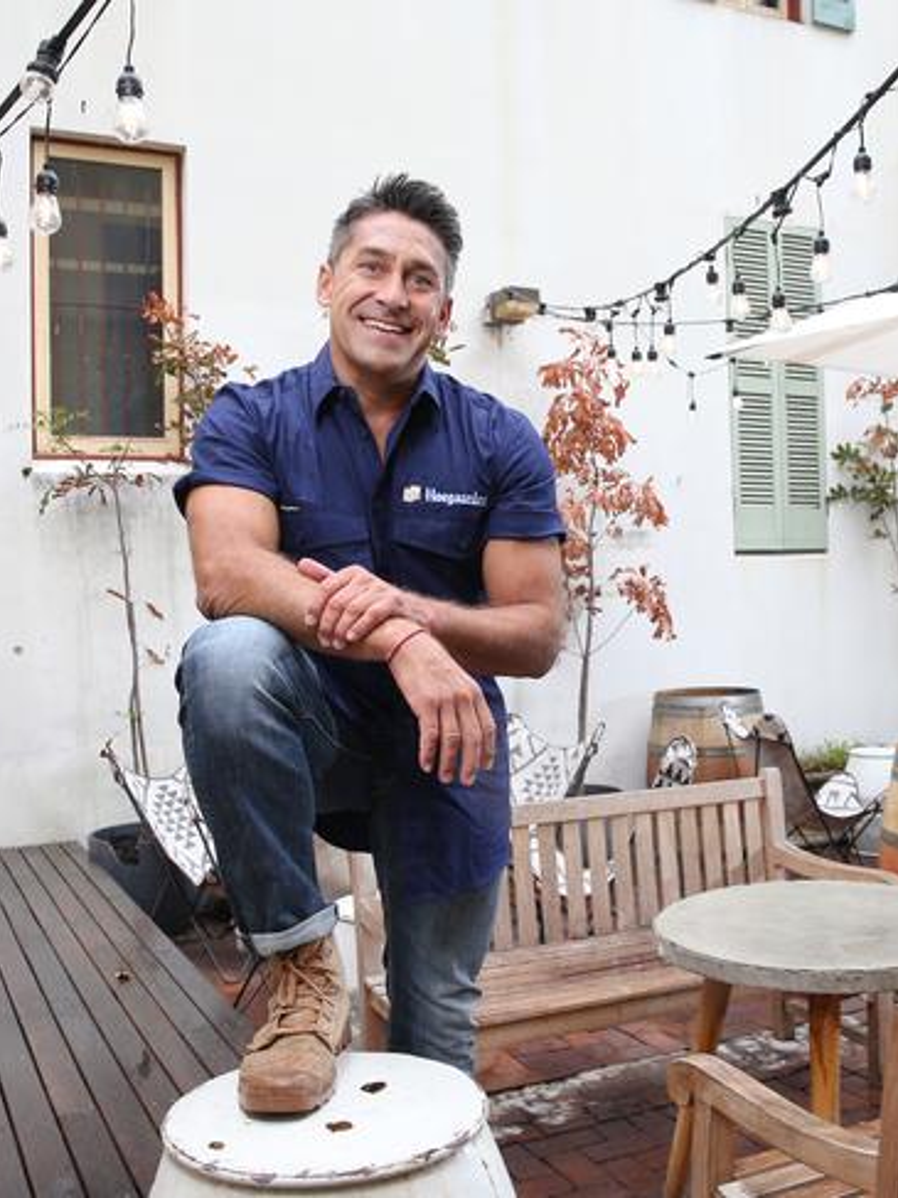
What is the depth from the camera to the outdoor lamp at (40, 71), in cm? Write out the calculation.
Opposite edges: (55, 40), (27, 100)
Physical size across the view ≈ 15.3 cm
Size in the image = √((55 - 27)² + (100 - 40)²) = 66 px
Focal length ≈ 1190 px
Depth = focal length × physical size / size in the image = 1190 × 15.3 / 66 = 275.9 cm
